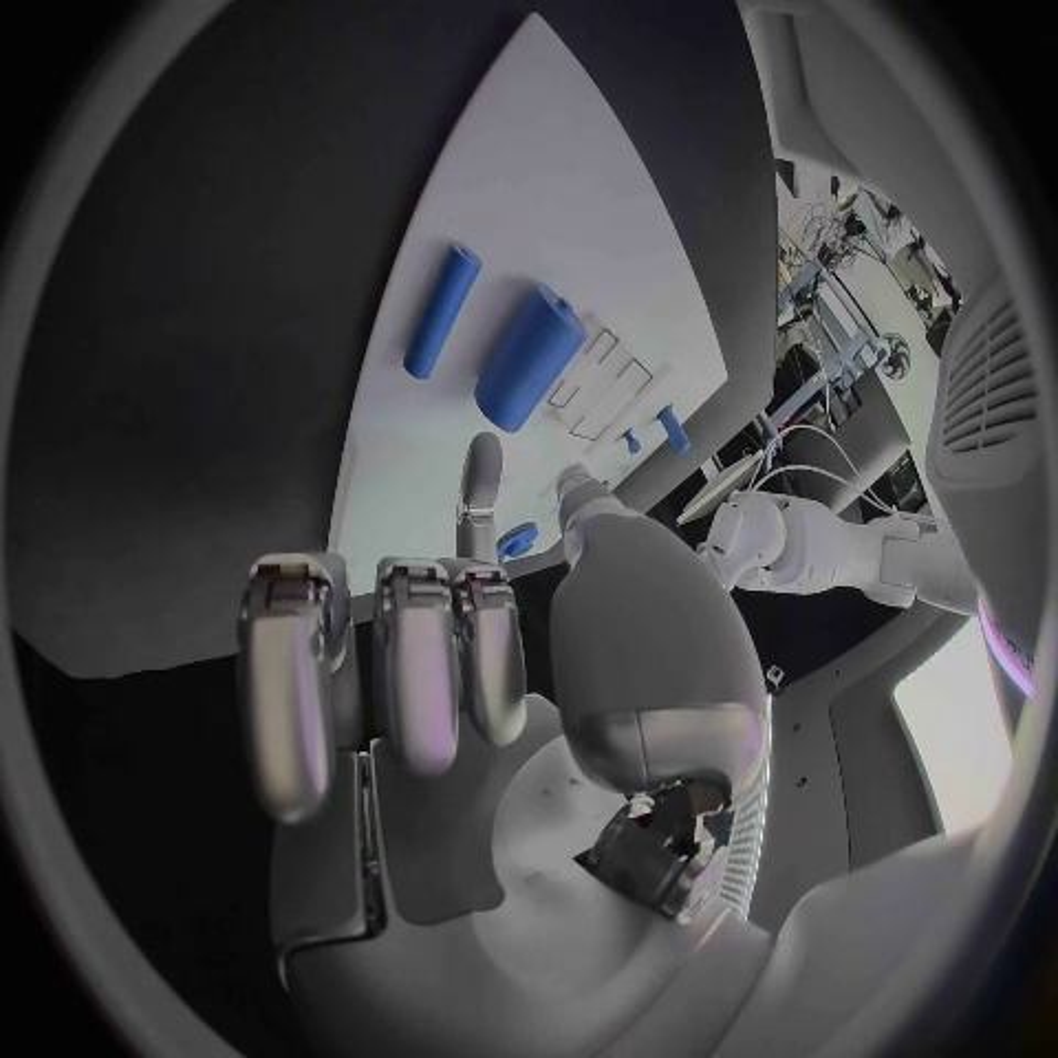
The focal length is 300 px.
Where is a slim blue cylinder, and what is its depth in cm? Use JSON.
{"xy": [441, 309], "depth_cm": 10.3}
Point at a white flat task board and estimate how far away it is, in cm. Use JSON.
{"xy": [521, 289], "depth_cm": 12.7}
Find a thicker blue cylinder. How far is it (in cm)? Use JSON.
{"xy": [527, 360], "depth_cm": 13.0}
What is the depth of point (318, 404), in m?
0.12
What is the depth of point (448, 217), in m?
0.09
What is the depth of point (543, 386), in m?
0.14
